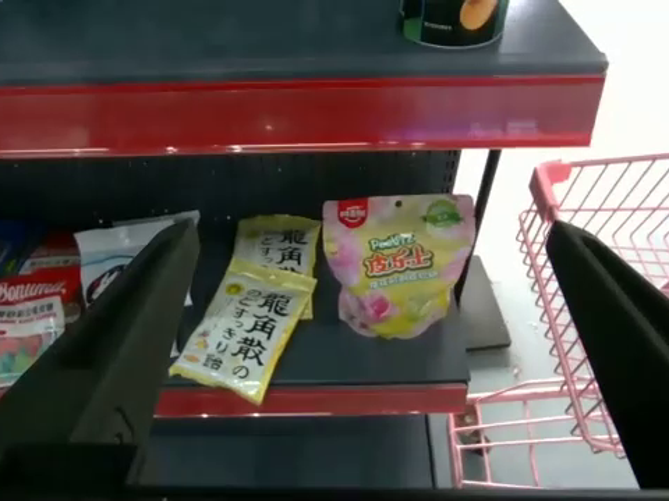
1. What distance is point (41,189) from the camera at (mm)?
711 mm
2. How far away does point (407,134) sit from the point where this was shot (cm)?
26.4 cm
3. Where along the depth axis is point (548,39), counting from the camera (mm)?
265 mm
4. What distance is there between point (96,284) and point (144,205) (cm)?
15.9 cm
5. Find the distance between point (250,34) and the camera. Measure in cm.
28.6 cm
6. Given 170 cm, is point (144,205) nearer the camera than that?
yes
